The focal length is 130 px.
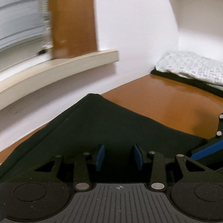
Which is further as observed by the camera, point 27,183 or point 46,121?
point 46,121

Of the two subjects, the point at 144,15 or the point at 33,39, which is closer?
the point at 33,39

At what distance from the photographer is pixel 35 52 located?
0.838 feet

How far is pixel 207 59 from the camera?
42.5cm

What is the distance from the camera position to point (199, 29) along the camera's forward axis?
0.475 m

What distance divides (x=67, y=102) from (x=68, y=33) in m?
0.150

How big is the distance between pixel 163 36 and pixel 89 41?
378 millimetres

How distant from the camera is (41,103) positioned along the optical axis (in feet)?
0.759

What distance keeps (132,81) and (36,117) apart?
295mm

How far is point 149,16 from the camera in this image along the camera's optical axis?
0.347m

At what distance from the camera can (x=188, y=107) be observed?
23.9cm

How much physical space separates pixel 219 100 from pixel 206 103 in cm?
6.7

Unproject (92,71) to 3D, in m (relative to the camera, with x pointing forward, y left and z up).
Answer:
(0.292, 0.046, 0.094)

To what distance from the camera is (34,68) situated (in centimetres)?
20.6

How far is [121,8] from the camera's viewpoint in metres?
0.262

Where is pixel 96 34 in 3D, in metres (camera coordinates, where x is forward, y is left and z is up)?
(0.241, 0.036, 0.168)

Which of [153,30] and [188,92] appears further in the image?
[153,30]
